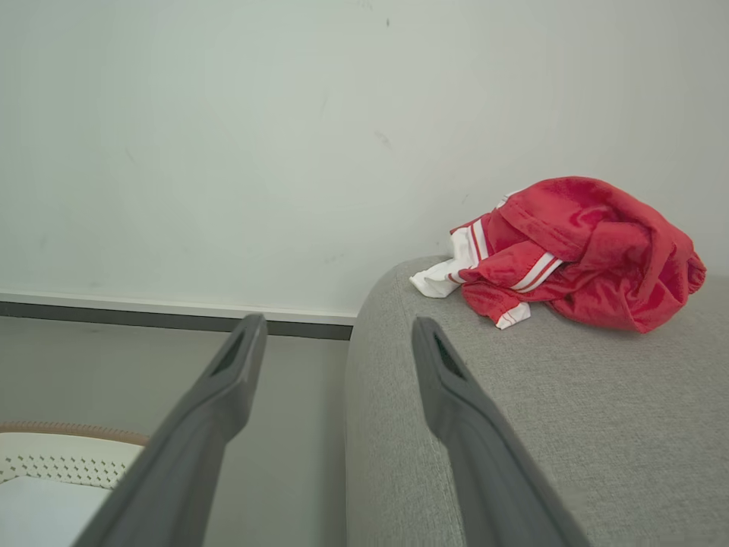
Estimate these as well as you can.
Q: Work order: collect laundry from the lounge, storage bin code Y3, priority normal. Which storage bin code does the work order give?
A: Y3
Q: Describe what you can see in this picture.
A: An open two-fingered gripper is in front of a grey fabric surface with a crumpled red and white garment on it, with a pale wall behind and part of a perforated white basket at the lower left.
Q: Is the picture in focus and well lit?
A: Mostly sharp, with soft, even light
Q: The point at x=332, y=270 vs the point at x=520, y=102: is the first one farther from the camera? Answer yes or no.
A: Yes
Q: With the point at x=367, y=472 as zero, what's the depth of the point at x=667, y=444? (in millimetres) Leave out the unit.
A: -73
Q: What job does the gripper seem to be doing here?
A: It seems to be approaching a crumpled piece of clothing to pick it up.
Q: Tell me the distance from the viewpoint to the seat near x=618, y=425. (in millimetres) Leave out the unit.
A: 244
